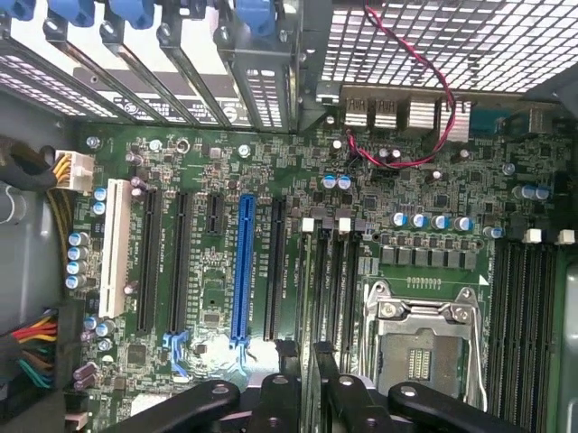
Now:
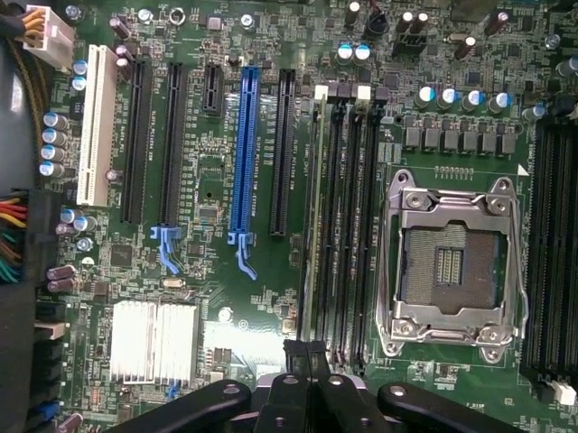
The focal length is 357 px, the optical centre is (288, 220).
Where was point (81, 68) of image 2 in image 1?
[101, 195]
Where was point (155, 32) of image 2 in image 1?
[164, 159]
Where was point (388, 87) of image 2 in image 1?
[367, 209]
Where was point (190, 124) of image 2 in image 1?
[194, 240]
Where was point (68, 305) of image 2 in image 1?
[90, 397]
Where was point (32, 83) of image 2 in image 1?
[59, 209]
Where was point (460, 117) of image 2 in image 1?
[429, 234]
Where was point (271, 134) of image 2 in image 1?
[265, 250]
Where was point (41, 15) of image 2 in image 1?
[68, 159]
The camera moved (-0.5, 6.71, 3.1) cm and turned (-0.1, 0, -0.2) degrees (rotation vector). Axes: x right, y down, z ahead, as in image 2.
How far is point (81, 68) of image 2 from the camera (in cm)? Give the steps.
Same point in image 1: (101, 195)
Lens distortion: small
With the camera's turn undone = (101, 195) rotated by (0.1, 0, 0.2) degrees = (101, 194)
Shift in y = 194 − 68 = 126 px
Pixels from centre = 194 − 220 = -26 px
Depth = (focal length × move down − pixels from centre × move ahead) ÷ shift = (357 × 6.71 − (-26) × 3.1) ÷ 126 = (2395.47 − (-80.6)) ÷ 126 = 2476.07 ÷ 126 = 19.7 cm
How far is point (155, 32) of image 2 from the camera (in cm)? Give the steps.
Same point in image 1: (164, 159)
Lens distortion: small
With the camera's turn undone = (164, 159) rotated by (0.1, 0, 0.2) degrees = (164, 158)
Shift in y = 158 − 32 = 126 px
Pixels from centre = 158 − 220 = -62 px
Depth = (focal length × move down − pixels from centre × move ahead) ÷ shift = (357 × 6.71 − (-62) × 3.1) ÷ 126 = (2395.47 − (-192.2)) ÷ 126 = 2587.67 ÷ 126 = 20.5 cm
